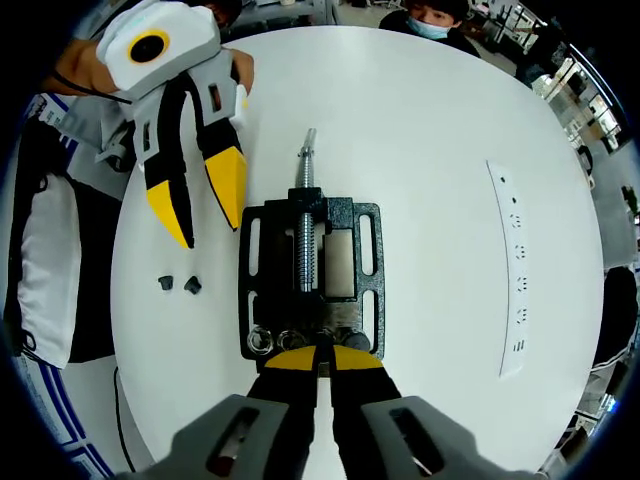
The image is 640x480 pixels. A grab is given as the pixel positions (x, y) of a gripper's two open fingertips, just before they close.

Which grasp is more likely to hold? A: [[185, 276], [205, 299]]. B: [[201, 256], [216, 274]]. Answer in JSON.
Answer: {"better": "A", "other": "misses"}

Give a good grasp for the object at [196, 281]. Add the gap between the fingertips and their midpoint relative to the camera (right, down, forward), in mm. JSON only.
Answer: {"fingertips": [[186, 276], [206, 296]], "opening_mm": 36, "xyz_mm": [-136, 42, 194]}

